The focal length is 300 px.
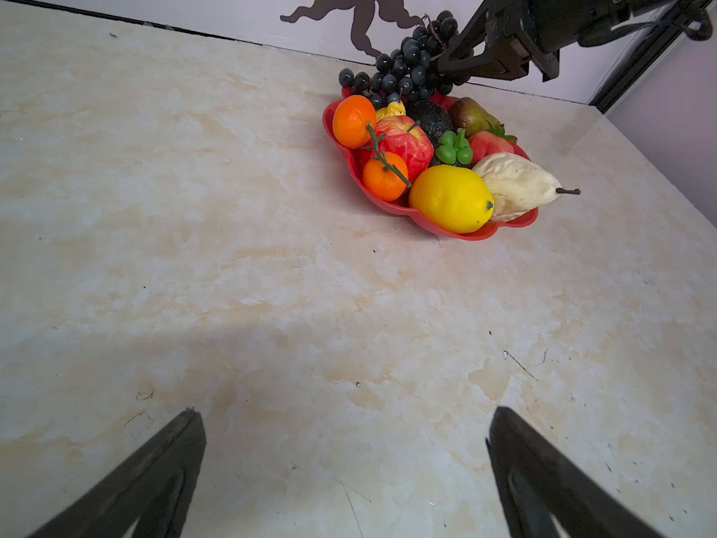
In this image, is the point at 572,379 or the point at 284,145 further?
the point at 284,145

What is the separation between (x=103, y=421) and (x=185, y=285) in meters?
0.093

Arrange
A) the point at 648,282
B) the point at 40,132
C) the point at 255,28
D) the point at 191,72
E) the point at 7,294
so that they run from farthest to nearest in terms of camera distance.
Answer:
the point at 255,28, the point at 648,282, the point at 191,72, the point at 40,132, the point at 7,294

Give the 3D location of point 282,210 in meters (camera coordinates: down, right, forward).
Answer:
(-0.055, -0.075, 0.292)

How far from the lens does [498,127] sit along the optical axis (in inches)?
14.63

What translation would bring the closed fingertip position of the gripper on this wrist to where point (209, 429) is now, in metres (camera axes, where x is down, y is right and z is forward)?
(0.047, -0.089, 0.091)

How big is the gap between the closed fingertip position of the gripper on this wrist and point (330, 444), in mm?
126

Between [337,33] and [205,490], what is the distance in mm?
586

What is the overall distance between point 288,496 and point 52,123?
0.367 meters

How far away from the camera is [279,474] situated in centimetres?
18.8

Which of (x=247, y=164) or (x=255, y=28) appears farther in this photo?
(x=255, y=28)

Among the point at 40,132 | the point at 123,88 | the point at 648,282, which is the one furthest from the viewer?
the point at 648,282

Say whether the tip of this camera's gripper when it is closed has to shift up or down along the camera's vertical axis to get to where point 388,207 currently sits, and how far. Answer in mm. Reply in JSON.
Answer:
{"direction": "up", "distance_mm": 100}

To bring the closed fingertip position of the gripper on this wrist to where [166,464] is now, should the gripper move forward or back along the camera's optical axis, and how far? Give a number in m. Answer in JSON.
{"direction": "back", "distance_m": 0.020}

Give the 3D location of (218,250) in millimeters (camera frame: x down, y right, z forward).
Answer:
(-15, -120, 250)

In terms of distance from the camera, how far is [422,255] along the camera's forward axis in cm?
31.5

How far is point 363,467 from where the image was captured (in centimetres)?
20.4

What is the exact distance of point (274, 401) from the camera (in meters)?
0.207

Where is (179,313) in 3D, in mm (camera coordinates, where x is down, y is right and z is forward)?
(31, -133, 216)

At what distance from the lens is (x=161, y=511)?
0.079m

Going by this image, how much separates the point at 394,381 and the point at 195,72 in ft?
1.349

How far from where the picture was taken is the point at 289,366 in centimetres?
22.2

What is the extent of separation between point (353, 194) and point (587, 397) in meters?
0.283

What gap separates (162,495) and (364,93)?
1.249ft

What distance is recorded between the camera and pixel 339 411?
21.7 centimetres

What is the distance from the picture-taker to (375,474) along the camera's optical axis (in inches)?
8.05

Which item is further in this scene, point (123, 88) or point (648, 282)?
point (648, 282)
